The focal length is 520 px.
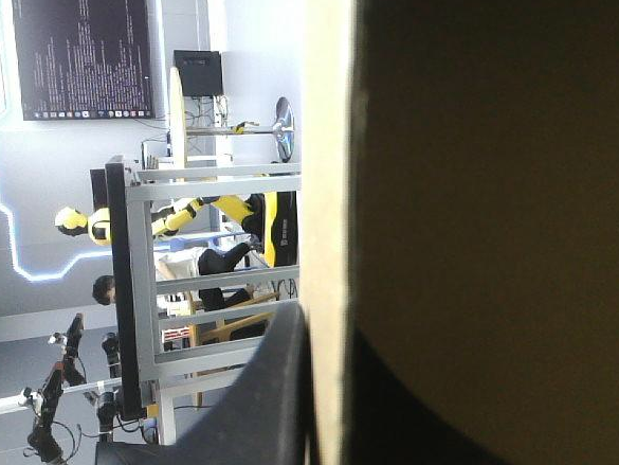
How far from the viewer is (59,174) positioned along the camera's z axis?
5388 mm

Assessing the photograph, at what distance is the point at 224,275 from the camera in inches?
101.96

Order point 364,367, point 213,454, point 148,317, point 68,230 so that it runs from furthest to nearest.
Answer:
point 68,230, point 148,317, point 364,367, point 213,454

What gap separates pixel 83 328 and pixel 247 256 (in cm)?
149.6

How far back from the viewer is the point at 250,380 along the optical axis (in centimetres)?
8.5

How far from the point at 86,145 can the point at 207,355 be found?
14.497 feet

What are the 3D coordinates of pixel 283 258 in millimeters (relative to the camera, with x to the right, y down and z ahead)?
(-173, 172, 3429)

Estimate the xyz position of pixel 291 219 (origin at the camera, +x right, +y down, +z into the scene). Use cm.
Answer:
(-11.5, -8.2, 334.0)

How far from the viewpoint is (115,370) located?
2314 millimetres

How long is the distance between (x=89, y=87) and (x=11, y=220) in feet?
5.153

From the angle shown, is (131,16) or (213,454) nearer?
(213,454)

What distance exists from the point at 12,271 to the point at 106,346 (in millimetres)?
3873

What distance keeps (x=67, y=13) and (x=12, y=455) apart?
154.92 inches

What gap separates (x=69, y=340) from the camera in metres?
2.252

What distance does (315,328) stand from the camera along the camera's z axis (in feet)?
0.347

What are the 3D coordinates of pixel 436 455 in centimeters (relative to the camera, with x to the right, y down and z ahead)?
(1.5, 2.6, 6.4)

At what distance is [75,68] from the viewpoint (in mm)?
5187

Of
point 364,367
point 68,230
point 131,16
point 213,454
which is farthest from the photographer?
point 131,16

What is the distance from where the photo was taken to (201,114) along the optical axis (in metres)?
5.499

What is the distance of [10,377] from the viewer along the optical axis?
484.4cm

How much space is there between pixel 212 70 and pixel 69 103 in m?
1.466

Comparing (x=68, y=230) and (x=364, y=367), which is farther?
(x=68, y=230)

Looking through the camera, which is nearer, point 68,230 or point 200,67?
point 68,230
